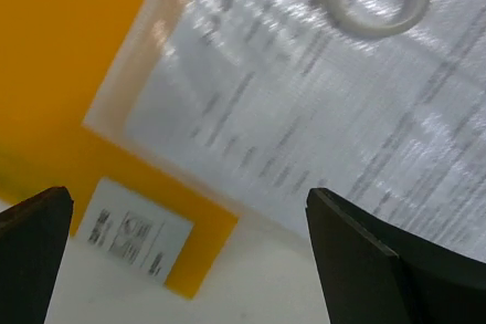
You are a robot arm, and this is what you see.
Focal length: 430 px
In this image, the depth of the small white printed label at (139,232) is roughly 0.30 m.
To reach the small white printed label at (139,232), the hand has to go left.
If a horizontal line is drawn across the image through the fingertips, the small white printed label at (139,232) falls below it.
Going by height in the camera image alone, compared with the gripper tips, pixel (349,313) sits lower.
